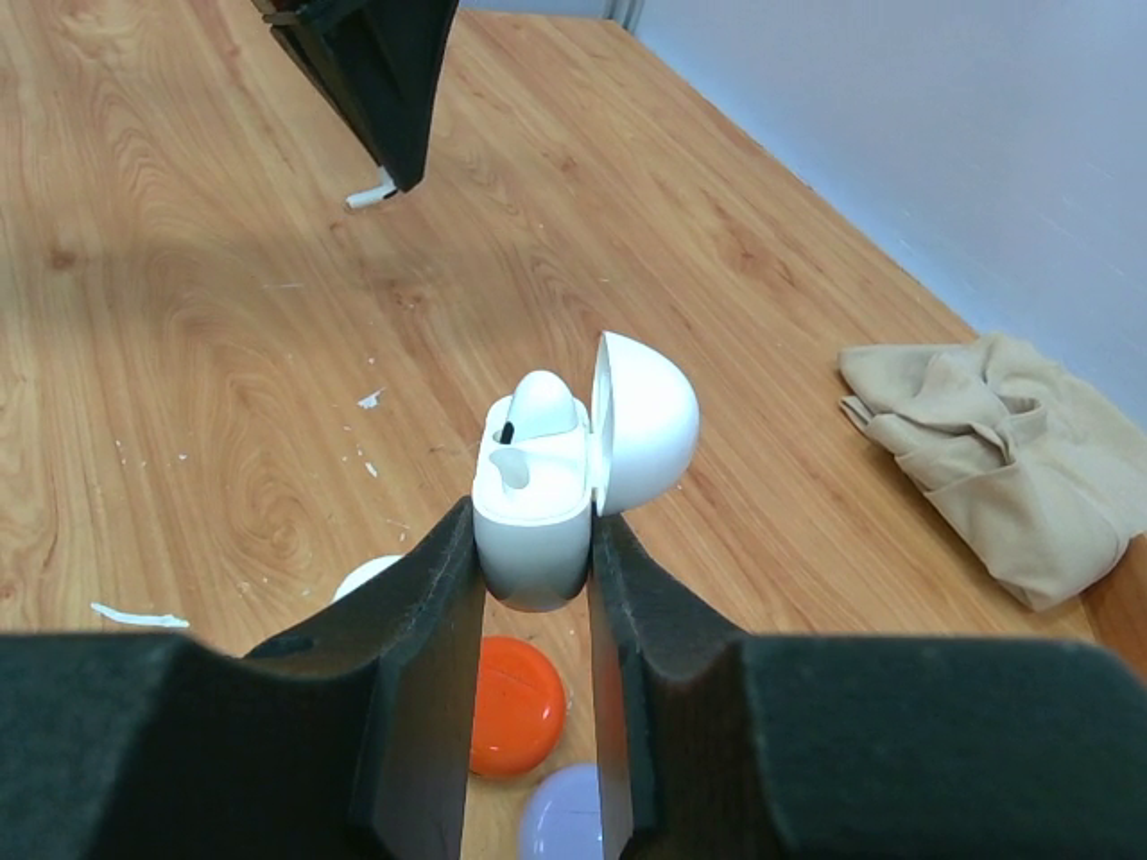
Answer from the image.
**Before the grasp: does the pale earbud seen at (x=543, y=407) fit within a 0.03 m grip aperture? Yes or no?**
yes

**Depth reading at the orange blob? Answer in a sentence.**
The depth is 0.245 m.

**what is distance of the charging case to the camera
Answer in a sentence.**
I'd estimate 0.117 m.

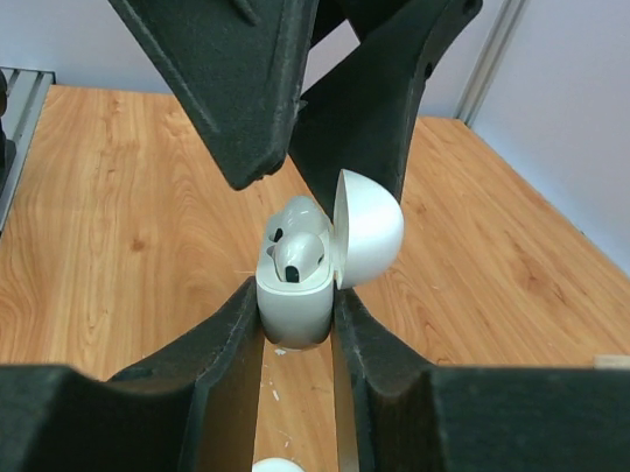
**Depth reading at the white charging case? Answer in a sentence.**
The depth is 0.111 m.

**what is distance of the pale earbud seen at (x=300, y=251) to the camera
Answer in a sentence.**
I'd estimate 0.117 m.

